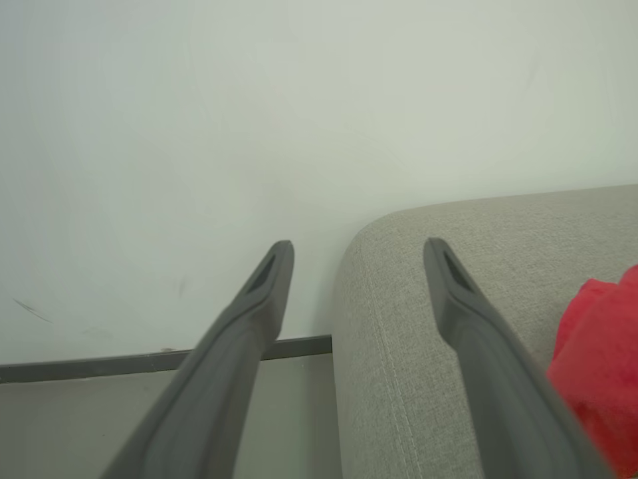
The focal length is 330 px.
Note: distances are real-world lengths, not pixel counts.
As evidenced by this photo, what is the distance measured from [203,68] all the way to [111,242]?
11.40 inches

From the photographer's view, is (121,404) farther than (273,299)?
Yes

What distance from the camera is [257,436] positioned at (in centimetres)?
52.3

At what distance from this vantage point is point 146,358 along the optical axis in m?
0.639

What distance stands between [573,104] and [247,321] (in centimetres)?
51.3

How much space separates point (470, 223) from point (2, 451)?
2.583 ft

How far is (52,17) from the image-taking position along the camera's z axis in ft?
1.126

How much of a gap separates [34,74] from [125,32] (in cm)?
12.0

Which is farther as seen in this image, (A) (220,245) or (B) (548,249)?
(A) (220,245)

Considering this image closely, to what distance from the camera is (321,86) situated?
38.6 cm

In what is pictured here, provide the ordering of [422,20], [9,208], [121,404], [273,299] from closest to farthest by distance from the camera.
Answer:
[273,299]
[422,20]
[9,208]
[121,404]

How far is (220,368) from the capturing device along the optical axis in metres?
0.068

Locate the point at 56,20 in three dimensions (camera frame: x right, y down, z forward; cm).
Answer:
(-27.6, -23.0, 34.5)

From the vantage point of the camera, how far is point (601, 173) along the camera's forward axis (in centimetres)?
45.3

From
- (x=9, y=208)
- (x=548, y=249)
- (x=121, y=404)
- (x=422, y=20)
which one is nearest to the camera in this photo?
(x=548, y=249)

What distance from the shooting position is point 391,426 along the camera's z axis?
0.679 ft

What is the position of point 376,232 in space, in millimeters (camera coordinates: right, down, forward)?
(68, -9, 381)

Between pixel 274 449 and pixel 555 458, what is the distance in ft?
1.797

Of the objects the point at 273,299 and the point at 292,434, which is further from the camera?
the point at 292,434

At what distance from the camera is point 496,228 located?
317 millimetres

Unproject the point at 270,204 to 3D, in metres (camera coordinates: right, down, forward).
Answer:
(-0.067, -0.050, 0.470)

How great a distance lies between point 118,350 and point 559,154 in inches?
31.62

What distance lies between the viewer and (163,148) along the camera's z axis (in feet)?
1.391
